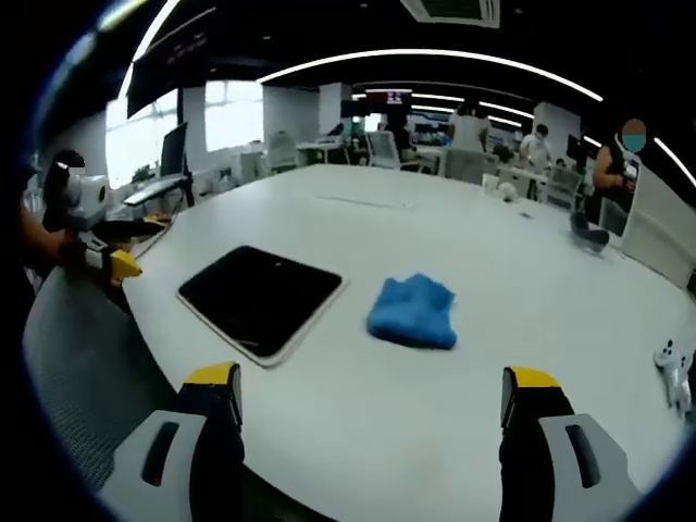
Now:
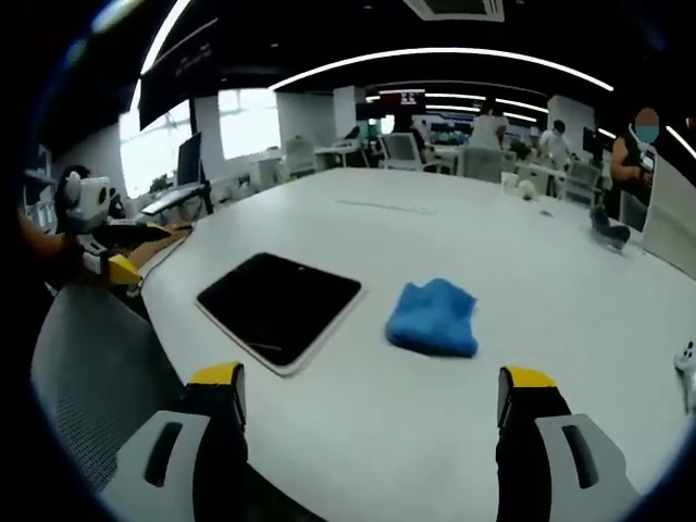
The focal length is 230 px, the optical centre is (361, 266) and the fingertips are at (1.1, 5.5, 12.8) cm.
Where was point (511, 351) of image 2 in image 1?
[491, 345]
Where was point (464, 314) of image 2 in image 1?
[443, 308]
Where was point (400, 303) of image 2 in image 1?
[381, 297]
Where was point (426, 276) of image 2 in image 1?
[407, 272]
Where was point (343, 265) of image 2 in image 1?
[324, 259]
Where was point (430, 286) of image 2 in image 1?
[410, 281]
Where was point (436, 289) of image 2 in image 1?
[416, 284]
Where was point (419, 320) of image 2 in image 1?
[399, 313]
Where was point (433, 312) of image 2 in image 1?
[413, 306]
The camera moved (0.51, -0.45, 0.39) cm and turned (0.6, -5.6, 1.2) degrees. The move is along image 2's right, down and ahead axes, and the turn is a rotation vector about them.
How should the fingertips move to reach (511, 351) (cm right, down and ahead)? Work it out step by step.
Match in image 1: (491, 345)
Lens distortion: too large to triangulate
Estimated depth ~ 19.4 cm
Right of the camera ~ 15.9 cm
Down from the camera ~ 9.1 cm
From the fingertips = (right, down, depth) - fingertips = (15.9, 9.1, 19.4) - (1.1, 5.5, 12.8) = (14.8, 3.6, 6.6) cm
Would closing now pinch that exact spot? no
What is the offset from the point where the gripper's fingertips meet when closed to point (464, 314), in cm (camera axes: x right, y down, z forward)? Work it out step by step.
Match in image 1: (443, 308)
Lens distortion: small
With the camera's turn undone = (443, 308) rotated by (-0.6, 5.6, -1.2) degrees = (470, 310)
Parallax in x = 470 - 464 = 6 px, too small to triangulate
Estimated depth ~ 24.1 cm
Right of the camera ~ 11.9 cm
Down from the camera ~ 5.5 cm
From the fingertips = (right, down, depth) - fingertips = (11.9, 5.5, 24.1) - (1.1, 5.5, 12.8) = (10.8, 0.0, 11.3) cm
Would closing now pinch that exact spot? no
